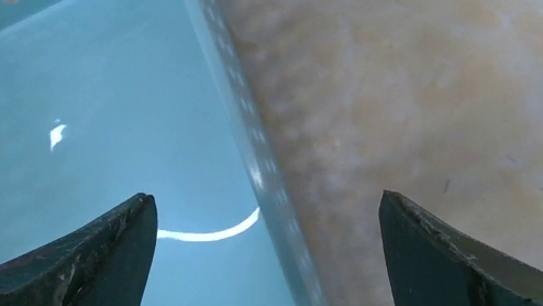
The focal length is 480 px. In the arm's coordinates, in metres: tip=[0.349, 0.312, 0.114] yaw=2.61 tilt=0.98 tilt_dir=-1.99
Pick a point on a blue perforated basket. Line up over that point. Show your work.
Blue perforated basket: at (32, 94)
Where the gripper would land: (303, 194)
Offset right in the image ≈ -0.159 m
Offset up in the image ≈ 0.057 m
Image right, in the arm's axes = (cos(yaw), sin(yaw)) = (cos(2.61), sin(2.61)) = (-0.862, 0.507)
Image up, in the arm's axes = (-sin(yaw), cos(yaw)) = (-0.507, -0.862)
Move = offset right · image right + offset up · image up = -0.159 · (-0.862, 0.507) + 0.057 · (-0.507, -0.862) = (0.108, -0.130) m
Target = tip + move = (0.349, 0.312) + (0.108, -0.130) = (0.457, 0.182) m
Distance to move = √(0.108² + (-0.130)²) = 0.169 m
Lined up before moving (within 0.02 m)? 0.169 ≥ 0.02, so no
